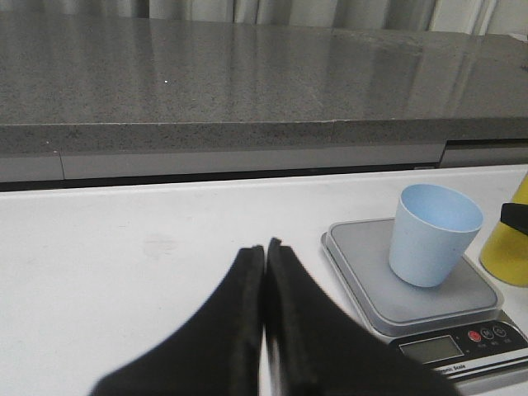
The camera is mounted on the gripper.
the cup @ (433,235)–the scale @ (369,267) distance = 88 mm
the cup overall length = 99 mm
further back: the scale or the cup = the scale
